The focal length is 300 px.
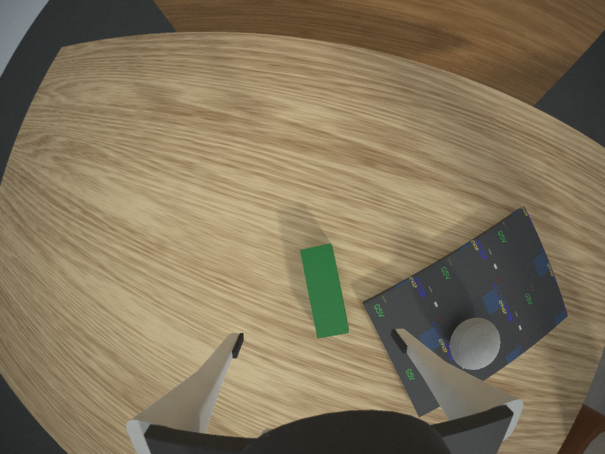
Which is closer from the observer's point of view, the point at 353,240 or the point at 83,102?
the point at 353,240

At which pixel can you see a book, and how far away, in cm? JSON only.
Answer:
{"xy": [469, 287], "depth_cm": 22.3}

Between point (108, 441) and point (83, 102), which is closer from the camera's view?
point (108, 441)

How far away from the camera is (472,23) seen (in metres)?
0.408

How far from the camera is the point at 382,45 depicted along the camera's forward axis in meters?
0.584

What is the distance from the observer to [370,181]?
0.260m

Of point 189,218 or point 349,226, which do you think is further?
point 189,218

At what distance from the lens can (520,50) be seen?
40.2 centimetres

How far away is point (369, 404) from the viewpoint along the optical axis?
0.232 metres

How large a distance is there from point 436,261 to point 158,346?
0.288m

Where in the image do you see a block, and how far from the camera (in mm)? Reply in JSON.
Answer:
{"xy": [324, 291], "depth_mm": 232}

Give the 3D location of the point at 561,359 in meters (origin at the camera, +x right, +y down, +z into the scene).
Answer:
(0.271, 0.138, 0.202)

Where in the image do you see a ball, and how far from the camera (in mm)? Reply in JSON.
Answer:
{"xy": [475, 343], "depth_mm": 180}

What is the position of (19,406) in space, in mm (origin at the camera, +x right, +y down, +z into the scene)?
(-2182, 1384, 1209)

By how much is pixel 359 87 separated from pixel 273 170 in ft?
0.404

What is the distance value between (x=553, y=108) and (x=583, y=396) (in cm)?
135.6

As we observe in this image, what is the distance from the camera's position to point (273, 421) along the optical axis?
24.3cm

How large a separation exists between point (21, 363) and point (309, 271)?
1.787 feet

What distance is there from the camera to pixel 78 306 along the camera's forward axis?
0.296 metres

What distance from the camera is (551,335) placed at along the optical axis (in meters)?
0.209
